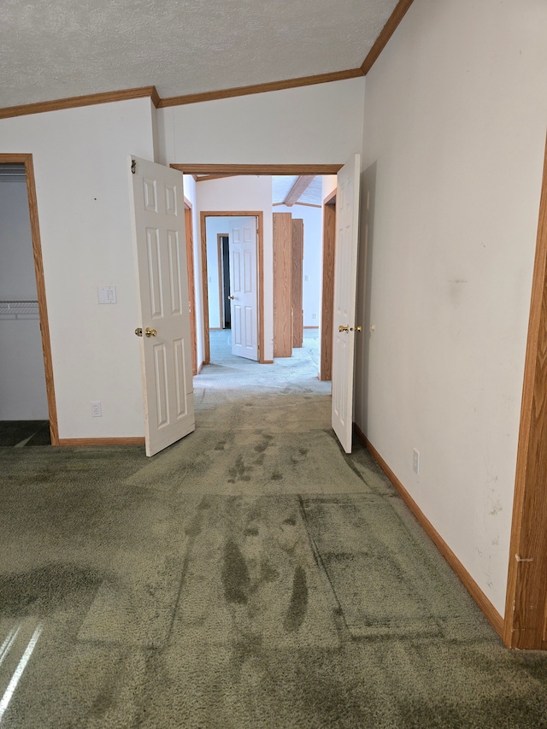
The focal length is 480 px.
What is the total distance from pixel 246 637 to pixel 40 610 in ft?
2.76

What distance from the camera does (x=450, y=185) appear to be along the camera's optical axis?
7.08 ft

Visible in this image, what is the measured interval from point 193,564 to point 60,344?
2.19 m

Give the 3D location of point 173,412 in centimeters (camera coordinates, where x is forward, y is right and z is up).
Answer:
(375, -77, -37)

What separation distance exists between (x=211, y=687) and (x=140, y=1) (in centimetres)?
290

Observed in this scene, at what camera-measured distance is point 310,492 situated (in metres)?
2.93

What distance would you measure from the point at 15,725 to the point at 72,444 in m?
2.52

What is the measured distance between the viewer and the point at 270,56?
124 inches

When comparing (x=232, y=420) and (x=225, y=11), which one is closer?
(x=225, y=11)

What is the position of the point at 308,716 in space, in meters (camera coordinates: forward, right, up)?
(1.45, 0.11, -1.06)

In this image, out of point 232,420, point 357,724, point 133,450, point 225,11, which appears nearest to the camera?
point 357,724

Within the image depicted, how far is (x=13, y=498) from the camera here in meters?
2.90

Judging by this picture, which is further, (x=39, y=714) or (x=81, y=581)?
(x=81, y=581)

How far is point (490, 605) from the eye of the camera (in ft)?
6.06

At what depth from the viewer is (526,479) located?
1.56 meters

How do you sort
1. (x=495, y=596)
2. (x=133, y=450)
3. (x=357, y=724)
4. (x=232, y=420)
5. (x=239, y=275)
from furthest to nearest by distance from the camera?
1. (x=239, y=275)
2. (x=232, y=420)
3. (x=133, y=450)
4. (x=495, y=596)
5. (x=357, y=724)

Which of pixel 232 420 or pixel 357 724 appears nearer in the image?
pixel 357 724

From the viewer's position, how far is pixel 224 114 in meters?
3.70

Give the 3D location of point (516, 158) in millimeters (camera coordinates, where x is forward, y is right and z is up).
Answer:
(1625, 817, 692)

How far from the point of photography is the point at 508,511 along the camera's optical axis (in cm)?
172

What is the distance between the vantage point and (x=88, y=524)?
8.50 feet

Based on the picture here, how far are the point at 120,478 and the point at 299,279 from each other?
5.45 m

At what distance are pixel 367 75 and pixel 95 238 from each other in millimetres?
2344
